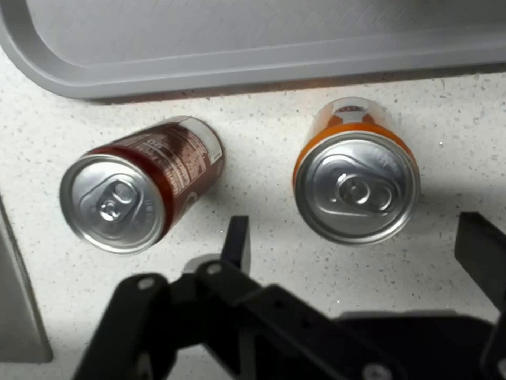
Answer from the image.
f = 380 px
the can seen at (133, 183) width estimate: 0.054 m.
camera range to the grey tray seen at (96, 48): 0.264 m.
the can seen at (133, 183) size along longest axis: 0.104 m.
